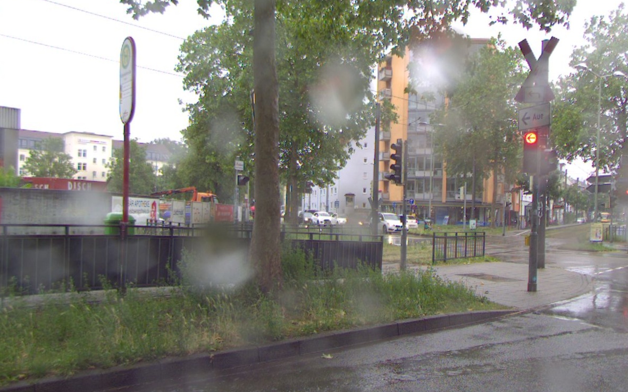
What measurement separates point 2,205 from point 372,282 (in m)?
13.3

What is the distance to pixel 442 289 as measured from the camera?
8606mm

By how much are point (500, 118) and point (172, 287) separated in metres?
7.47

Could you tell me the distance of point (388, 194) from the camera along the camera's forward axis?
72350mm

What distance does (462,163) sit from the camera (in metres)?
55.6

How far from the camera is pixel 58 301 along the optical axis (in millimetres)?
6511

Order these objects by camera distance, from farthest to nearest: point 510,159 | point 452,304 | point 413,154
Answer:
1. point 413,154
2. point 510,159
3. point 452,304

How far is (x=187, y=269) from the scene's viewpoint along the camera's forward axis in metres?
6.38

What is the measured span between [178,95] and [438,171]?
45780 mm

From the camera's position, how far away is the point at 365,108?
32.8 m

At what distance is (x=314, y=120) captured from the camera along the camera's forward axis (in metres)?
30.5

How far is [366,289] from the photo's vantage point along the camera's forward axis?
312 inches

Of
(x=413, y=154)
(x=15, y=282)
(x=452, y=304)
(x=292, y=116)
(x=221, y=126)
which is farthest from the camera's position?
(x=413, y=154)

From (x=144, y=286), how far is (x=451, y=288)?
16.0 ft

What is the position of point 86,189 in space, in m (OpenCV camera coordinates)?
(-8.11, -0.23, 19.02)

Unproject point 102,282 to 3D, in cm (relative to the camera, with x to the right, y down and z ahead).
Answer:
(-288, 114, 721)

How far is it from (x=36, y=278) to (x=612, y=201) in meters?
37.3

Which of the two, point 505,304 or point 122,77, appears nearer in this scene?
point 122,77

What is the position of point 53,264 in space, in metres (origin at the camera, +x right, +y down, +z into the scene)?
(-3.32, 0.84, 6.79)

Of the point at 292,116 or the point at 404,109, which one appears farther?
the point at 404,109

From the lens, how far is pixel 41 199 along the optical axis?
17.4 meters

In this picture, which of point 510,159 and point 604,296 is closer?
point 510,159

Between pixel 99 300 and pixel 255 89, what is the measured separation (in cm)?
332
